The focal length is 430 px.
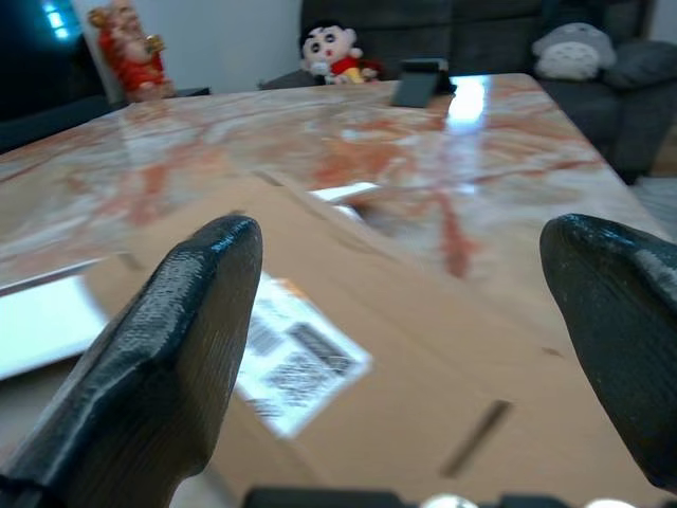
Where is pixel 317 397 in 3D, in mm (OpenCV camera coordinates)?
(-8, 62, 177)

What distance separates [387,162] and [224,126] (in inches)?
13.46

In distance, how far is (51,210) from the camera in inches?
17.76

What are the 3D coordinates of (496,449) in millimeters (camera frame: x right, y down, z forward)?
(58, 74, 156)

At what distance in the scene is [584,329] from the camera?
86 millimetres

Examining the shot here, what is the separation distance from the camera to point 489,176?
402mm

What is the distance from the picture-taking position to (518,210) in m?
0.339

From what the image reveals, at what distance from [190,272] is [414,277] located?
0.169 m

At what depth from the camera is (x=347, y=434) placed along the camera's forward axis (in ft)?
0.541

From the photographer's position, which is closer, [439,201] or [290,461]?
[290,461]

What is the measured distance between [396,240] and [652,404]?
25.1 cm

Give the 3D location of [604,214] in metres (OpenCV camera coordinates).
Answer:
(0.201, -0.026, 0.321)

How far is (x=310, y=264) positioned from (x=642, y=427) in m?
0.180

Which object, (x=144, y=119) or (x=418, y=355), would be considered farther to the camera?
(x=144, y=119)

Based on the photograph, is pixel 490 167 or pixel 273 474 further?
pixel 490 167

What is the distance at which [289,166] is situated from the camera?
484 mm

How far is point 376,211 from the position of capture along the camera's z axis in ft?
1.185

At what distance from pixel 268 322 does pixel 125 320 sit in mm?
151

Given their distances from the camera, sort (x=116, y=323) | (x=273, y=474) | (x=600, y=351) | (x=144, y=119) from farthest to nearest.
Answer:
1. (x=144, y=119)
2. (x=273, y=474)
3. (x=600, y=351)
4. (x=116, y=323)

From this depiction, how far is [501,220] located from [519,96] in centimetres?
41.7

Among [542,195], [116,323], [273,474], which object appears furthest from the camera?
[542,195]

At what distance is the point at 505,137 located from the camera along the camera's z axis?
19.54 inches

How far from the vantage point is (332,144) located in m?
0.537
